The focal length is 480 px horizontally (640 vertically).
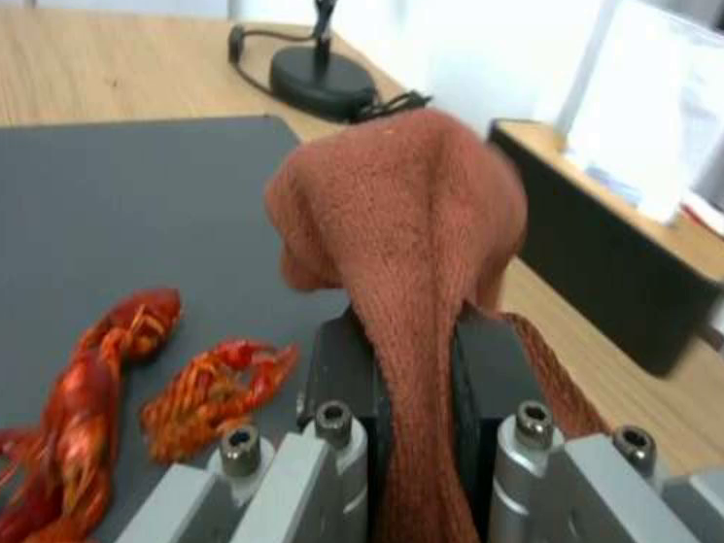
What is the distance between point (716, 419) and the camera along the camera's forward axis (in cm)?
38.5

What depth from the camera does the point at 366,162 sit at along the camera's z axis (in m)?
0.130

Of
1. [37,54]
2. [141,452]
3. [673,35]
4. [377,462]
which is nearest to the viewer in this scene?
[377,462]

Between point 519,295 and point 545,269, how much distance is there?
46 mm

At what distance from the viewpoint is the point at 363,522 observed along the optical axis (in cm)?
9.3

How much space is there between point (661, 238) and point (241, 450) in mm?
410

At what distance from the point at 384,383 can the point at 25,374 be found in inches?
10.01

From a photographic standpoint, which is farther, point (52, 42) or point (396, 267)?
point (52, 42)

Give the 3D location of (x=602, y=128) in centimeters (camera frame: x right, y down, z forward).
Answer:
(22.7, -10.1, 45.1)

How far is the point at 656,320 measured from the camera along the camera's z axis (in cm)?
38.9

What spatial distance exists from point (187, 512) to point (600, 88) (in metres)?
0.482

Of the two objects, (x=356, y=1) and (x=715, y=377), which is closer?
(x=715, y=377)

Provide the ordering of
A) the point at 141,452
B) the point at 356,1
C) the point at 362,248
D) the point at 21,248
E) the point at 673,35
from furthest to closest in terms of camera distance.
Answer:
the point at 356,1
the point at 673,35
the point at 21,248
the point at 141,452
the point at 362,248

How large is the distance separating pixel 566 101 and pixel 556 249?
0.157 metres

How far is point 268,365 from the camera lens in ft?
0.905

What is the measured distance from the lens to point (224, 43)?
692mm

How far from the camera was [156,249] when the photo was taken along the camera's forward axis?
0.363 metres

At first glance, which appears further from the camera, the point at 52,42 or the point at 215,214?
the point at 52,42

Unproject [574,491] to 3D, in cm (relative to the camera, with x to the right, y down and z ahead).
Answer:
(3.3, 2.6, 7.2)

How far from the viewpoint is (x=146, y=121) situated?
487 millimetres

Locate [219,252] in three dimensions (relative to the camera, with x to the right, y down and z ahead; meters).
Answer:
(-0.113, -0.011, 0.377)

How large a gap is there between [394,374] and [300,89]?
1.728ft

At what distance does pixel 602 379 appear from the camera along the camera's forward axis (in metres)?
0.384
